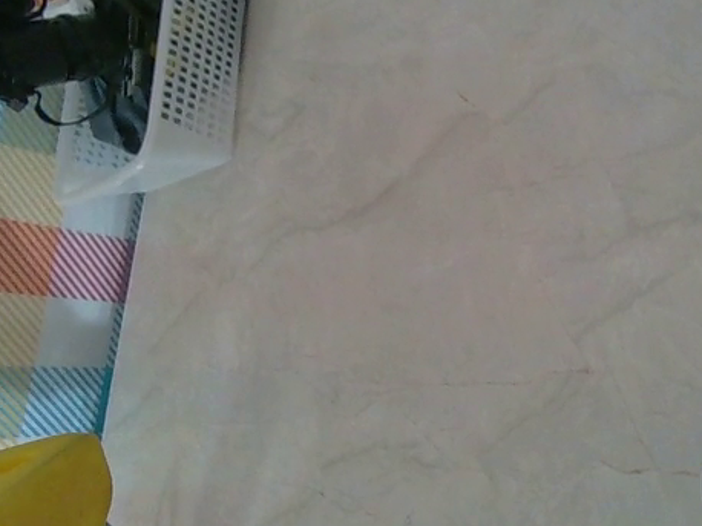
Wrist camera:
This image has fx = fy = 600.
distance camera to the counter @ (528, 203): 35.7 centimeters
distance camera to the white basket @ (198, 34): 58.6 centimeters
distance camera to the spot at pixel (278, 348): 52.5 centimeters
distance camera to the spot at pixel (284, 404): 50.8 centimeters
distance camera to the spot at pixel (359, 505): 42.8 centimeters
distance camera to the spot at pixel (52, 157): 77.1 centimeters
